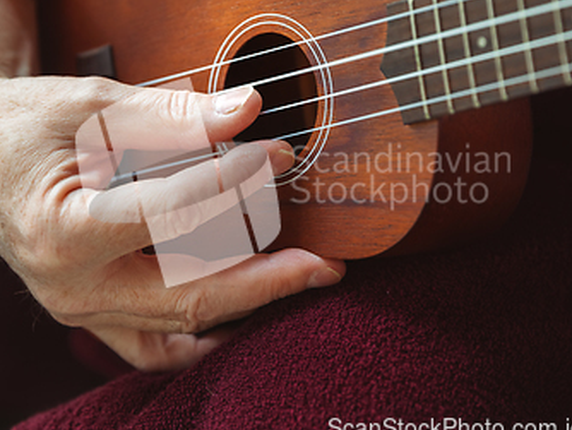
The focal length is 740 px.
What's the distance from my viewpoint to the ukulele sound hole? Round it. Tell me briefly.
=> Maybe 27 centimetres.
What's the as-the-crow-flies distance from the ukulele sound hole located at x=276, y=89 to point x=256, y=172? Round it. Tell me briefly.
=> About 4 centimetres, straight-line.
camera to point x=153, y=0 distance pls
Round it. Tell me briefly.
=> That's 29 centimetres.
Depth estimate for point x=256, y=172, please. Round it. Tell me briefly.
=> It's 24 centimetres away.
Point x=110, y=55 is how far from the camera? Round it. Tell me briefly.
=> Roughly 31 centimetres from the viewpoint.
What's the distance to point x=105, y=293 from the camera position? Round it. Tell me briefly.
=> The depth is 27 centimetres.
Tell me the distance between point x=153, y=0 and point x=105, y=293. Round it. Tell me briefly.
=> roughly 11 centimetres
